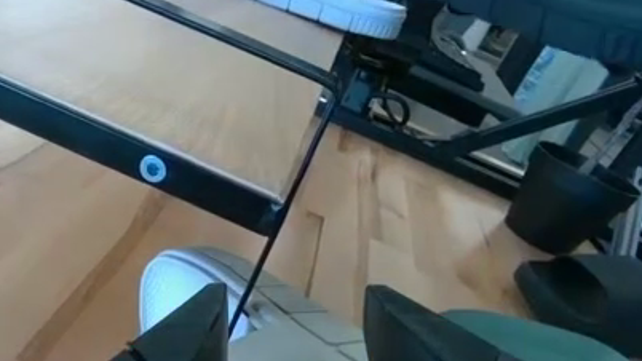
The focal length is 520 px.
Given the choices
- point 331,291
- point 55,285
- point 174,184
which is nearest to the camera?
point 174,184

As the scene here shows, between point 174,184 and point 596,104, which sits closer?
point 174,184

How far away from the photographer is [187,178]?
0.152 m

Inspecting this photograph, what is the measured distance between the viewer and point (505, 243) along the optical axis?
60.1 cm

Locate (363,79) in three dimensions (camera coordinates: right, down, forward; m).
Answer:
(0.054, -0.136, 0.728)

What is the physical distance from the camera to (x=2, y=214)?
0.304 meters

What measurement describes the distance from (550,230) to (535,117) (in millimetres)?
170

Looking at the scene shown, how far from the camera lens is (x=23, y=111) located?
0.147m

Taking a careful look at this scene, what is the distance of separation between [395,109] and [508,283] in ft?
1.100

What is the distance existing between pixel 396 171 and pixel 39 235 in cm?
44.4

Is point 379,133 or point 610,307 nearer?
point 610,307

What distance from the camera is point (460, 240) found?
1.841 feet

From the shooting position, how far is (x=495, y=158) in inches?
30.64

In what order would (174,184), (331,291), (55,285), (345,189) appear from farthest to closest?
(345,189) → (331,291) → (55,285) → (174,184)

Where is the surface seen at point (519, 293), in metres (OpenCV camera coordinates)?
(0.186, 0.108, 0.513)

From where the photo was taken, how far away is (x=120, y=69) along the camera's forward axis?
0.188 metres

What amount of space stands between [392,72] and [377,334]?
0.663 m

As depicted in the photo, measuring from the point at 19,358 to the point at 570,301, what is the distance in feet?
1.451

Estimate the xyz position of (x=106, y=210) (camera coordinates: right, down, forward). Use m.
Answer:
(-0.152, 0.021, 0.349)

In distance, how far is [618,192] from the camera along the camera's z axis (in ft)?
1.976

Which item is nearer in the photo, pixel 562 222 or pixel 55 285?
pixel 55 285

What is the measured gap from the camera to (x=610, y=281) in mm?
483

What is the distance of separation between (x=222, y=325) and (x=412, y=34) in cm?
65.9
